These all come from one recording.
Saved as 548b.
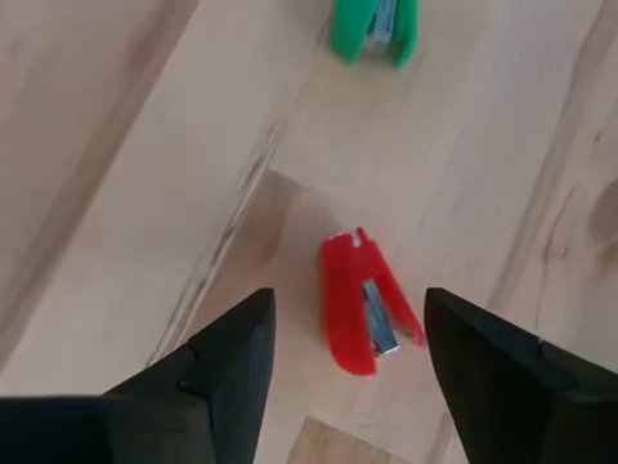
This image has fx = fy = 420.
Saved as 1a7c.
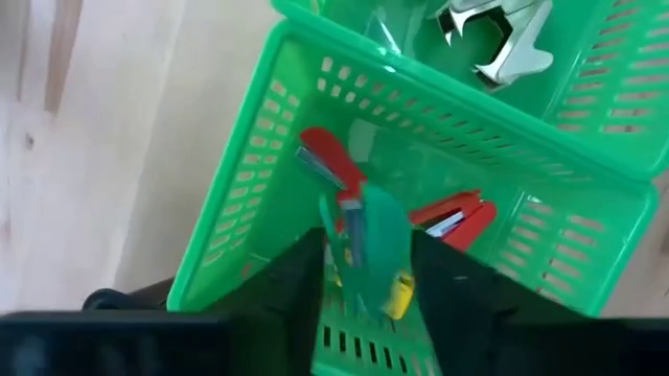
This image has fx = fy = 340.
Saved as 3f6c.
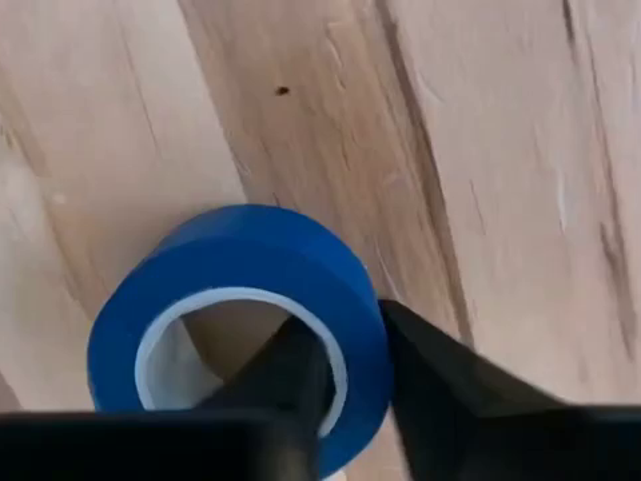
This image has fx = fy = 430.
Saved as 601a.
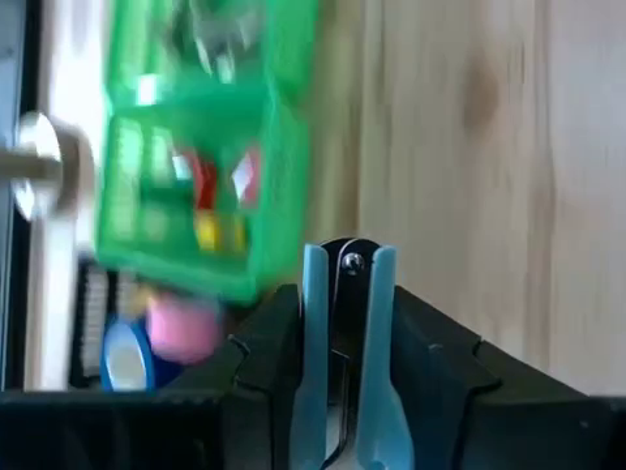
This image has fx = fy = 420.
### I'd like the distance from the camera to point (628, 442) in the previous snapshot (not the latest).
36mm

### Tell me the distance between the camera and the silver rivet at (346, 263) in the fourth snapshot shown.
96mm

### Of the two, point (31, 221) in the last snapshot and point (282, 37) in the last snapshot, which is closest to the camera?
Point (282, 37) in the last snapshot

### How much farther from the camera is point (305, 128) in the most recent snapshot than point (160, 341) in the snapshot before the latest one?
168mm

